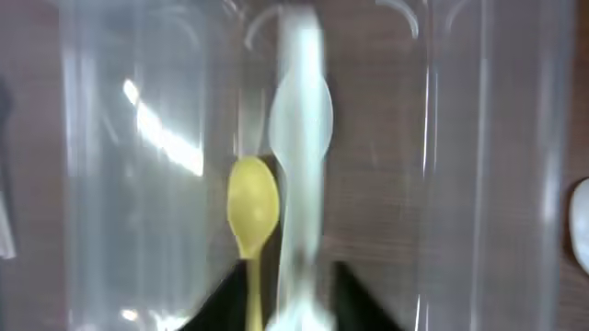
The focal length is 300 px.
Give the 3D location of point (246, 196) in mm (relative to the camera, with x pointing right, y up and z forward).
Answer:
(-26, -18, 171)

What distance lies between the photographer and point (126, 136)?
0.21 metres

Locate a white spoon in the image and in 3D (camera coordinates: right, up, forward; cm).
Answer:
[299, 119], at (0.5, 2.6, 17.7)

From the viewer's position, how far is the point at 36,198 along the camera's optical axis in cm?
23.2

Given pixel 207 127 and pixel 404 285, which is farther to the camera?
pixel 207 127

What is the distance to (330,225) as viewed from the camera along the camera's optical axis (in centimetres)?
17.7

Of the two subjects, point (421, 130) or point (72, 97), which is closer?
point (421, 130)

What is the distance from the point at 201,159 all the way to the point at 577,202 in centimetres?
21.0

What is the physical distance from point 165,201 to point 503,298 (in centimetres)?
21.0

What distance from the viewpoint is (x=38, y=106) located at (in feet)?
0.75

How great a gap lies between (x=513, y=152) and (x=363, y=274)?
10.5 centimetres

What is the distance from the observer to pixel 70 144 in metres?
0.22

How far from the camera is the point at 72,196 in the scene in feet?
0.73

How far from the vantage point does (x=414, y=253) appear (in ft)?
0.55

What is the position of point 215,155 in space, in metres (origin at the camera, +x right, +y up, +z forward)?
(-0.049, 0.005, 0.192)

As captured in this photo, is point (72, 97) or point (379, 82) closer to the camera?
point (379, 82)

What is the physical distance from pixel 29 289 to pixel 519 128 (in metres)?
0.36

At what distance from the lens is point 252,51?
7.24 inches
